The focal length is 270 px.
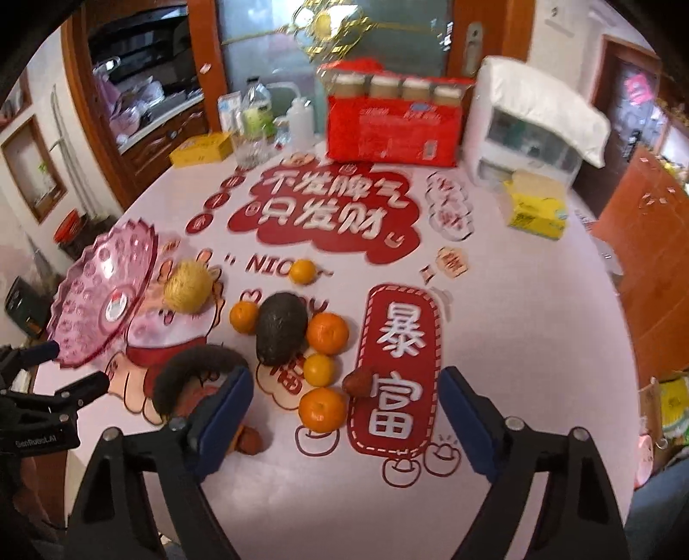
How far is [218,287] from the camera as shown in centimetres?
33.9

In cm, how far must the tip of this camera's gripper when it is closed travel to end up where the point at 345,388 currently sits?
12.9

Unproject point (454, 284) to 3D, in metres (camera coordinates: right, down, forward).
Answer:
(0.150, -0.017, 0.341)

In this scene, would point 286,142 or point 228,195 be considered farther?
point 286,142

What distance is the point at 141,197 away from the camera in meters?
0.502

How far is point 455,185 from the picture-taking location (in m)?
0.482

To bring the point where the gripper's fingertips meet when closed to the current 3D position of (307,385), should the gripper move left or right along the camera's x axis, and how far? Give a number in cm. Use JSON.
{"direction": "left", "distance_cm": 4.2}

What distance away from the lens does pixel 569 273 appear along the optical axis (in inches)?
14.02

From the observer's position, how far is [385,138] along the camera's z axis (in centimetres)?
46.2

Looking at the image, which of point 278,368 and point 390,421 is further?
point 278,368

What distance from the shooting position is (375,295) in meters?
0.330

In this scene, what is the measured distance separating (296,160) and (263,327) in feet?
1.444

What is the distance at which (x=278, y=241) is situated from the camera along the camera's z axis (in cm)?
38.5

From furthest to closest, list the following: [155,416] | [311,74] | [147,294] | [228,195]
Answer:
[311,74] > [228,195] > [147,294] > [155,416]

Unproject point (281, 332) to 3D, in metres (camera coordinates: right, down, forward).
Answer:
(-0.063, 0.035, 0.253)

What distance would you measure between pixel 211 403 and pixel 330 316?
0.630 ft

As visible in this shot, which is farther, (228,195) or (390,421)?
(228,195)

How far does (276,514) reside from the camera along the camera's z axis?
0.617ft

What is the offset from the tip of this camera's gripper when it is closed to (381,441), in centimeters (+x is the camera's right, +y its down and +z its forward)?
(3.5, 10.8, 10.5)

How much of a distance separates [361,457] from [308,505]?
7.5 centimetres

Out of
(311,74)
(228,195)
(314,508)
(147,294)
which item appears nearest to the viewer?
(314,508)

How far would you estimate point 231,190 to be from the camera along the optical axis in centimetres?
47.4

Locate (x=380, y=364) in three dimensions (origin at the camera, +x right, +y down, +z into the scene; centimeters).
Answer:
(3.9, 7.4, 28.1)

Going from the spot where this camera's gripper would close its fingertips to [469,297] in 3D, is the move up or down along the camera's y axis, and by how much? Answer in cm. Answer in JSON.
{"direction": "up", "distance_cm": 3.5}

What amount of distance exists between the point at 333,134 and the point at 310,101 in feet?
0.800

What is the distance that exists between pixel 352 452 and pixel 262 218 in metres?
0.374

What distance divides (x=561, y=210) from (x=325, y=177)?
18.83 inches
